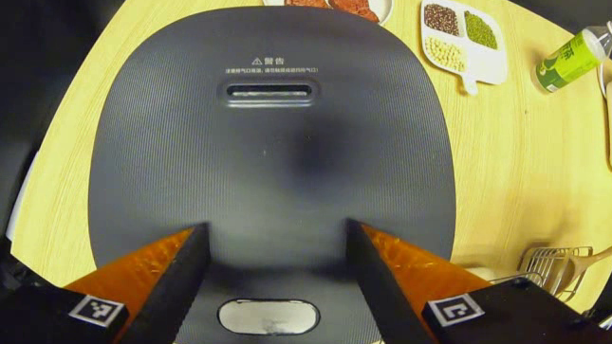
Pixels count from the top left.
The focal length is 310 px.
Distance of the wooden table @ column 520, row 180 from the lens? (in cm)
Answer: about 37.2 cm
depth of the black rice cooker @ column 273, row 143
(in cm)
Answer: about 15.8 cm
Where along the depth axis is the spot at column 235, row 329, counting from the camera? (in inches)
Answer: about 5.9 in
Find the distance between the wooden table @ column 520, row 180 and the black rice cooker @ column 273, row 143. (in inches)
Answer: about 15.8 in
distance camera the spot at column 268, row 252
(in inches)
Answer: about 6.0 in
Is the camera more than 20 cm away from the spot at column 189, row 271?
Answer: no
